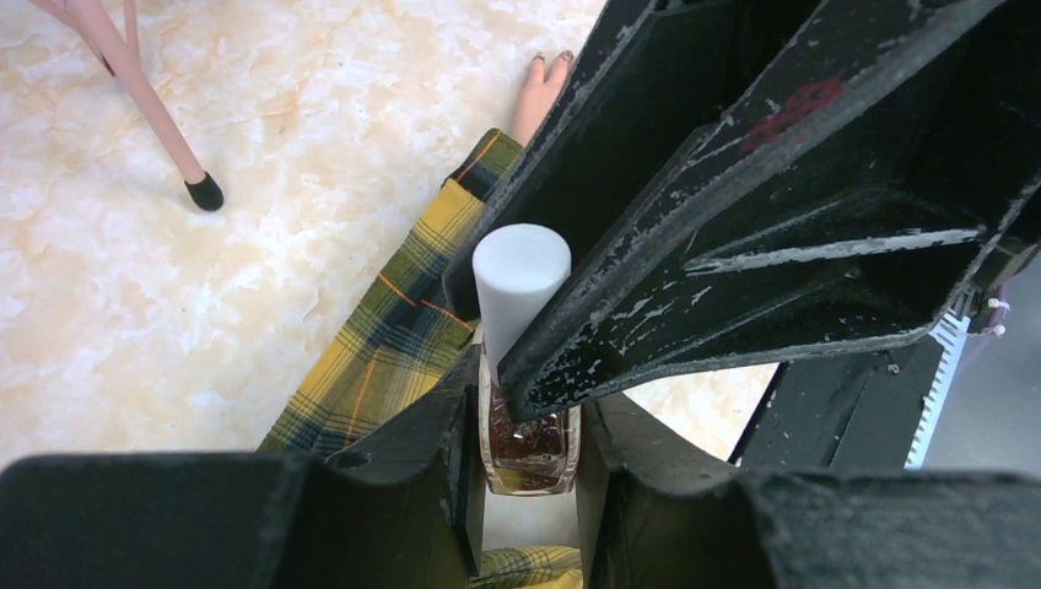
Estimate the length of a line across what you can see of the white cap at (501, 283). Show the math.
Physical size ~ 1.3 cm
Edge pixels: (472, 261), (538, 312)
Size in the image = sqrt((538 - 472)**2 + (312 - 261)**2) = 83 px
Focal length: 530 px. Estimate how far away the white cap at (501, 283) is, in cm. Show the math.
Distance from the camera = focal length * physical size / size in the image = 530 * 1.3 / 83 = 8.3 cm
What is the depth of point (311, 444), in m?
0.313
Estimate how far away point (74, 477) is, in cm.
3.3
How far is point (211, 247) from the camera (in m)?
0.383
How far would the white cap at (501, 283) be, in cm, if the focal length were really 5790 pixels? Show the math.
Distance from the camera = focal length * physical size / size in the image = 5790 * 1.3 / 83 = 90.7 cm
